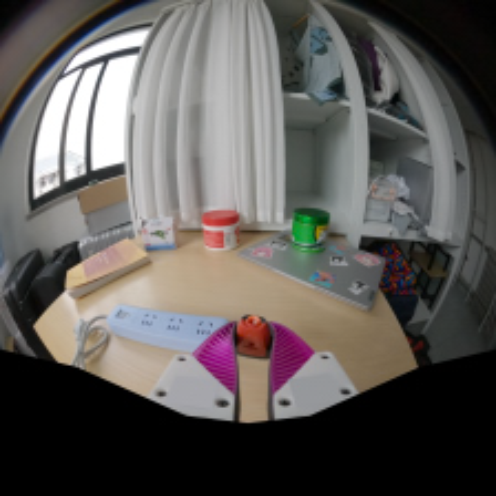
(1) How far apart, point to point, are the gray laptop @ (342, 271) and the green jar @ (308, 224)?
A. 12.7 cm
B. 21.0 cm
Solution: A
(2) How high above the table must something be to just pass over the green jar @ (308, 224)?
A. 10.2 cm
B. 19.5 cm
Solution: A
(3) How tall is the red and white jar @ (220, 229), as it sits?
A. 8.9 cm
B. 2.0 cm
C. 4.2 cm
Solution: A
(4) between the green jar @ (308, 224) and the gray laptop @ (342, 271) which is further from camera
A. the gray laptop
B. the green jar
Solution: B
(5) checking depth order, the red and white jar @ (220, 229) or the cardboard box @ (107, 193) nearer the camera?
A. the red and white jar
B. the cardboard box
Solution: A
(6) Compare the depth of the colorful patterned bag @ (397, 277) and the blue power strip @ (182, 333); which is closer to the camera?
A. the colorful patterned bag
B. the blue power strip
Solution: B
